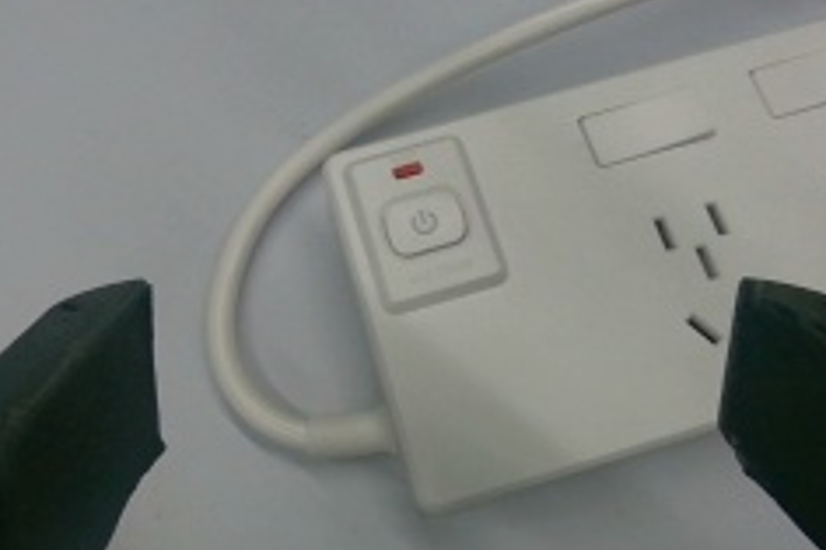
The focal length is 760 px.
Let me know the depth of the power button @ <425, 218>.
About 175 mm
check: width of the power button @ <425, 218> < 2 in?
Yep
